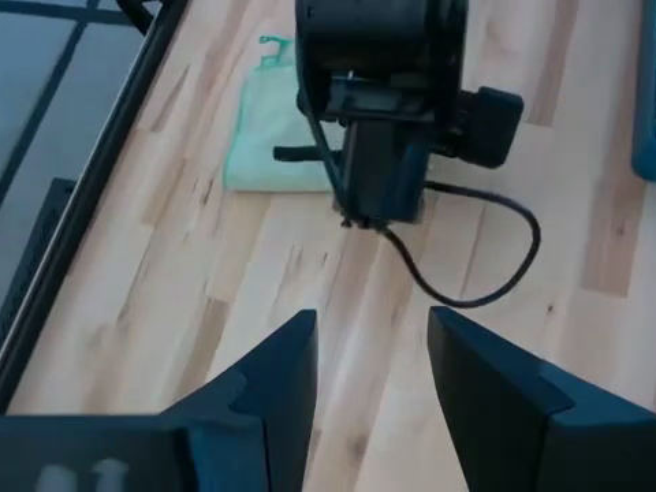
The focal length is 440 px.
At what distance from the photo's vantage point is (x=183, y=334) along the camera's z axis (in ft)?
1.541

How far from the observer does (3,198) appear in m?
1.773

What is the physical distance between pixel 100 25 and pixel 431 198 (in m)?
2.056

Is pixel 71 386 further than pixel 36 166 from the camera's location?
No

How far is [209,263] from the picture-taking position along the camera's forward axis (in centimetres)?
48.7

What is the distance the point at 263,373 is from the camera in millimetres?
71

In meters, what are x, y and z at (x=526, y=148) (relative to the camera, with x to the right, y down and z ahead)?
(0.196, -0.096, 0.433)

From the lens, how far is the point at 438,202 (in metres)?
0.441

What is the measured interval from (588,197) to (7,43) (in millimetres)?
2563

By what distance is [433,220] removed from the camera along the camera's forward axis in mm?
436

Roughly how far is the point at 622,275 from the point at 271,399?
0.412m

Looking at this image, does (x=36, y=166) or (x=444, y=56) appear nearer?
(x=444, y=56)

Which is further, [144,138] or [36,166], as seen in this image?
[36,166]

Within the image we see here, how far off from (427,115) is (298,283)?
250 millimetres

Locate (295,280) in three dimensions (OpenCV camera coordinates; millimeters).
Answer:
(-33, 36, 456)

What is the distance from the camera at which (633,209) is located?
0.392 metres

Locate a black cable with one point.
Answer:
(536,242)

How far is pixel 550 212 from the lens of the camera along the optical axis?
410 mm
